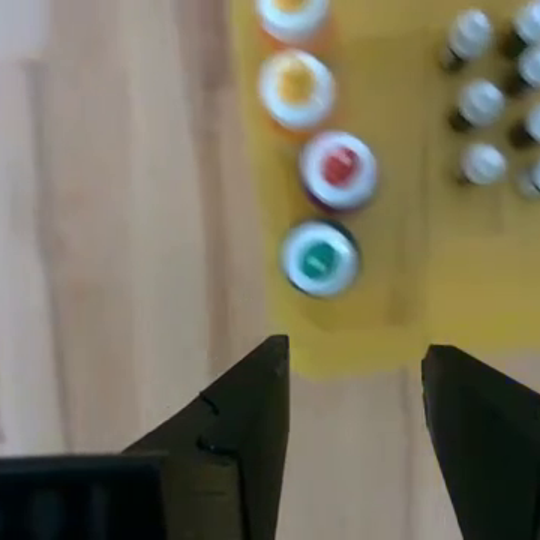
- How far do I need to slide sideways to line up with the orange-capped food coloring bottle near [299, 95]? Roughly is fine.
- 0.02 m to the left
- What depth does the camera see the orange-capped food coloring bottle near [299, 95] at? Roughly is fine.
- 0.19 m
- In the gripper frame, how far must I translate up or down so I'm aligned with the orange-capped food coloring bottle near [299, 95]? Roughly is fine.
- 0.06 m up
